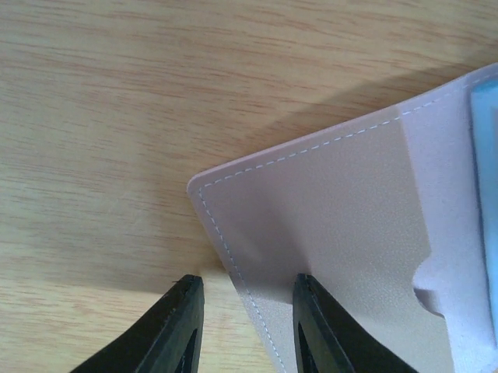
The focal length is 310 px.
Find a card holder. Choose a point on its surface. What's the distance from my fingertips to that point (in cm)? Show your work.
Where the fingertips would meet: pixel (248, 291), depth ≈ 9.5 cm
Card holder: pixel (363, 205), depth ≈ 8.8 cm
Ahead = object depth − fingertip depth = 8.8 − 9.5 = -0.7 cm
Right of the fingertips ≈ 3.3 cm
Down from the fingertips ≈ -2.8 cm
Total distance = √(ahead² + right² + down²) = √((-0.7)² + 3.3² + (-2.8)²) = 4.4 cm
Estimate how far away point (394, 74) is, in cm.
7.9
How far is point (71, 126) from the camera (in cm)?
8.0
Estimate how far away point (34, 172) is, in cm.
8.4
